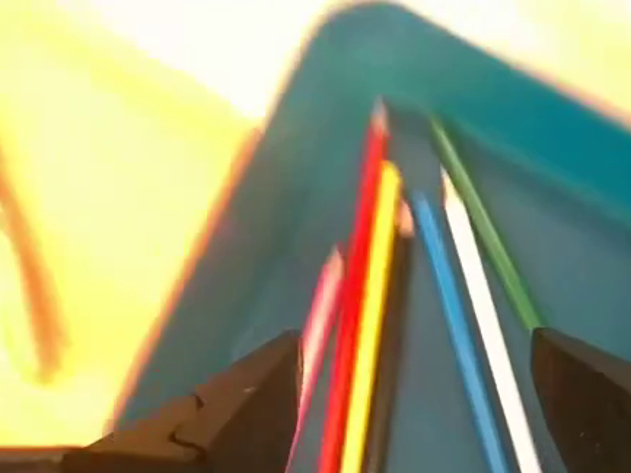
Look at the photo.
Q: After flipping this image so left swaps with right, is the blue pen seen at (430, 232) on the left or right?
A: left
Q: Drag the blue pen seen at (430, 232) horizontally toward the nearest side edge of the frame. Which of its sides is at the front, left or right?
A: right
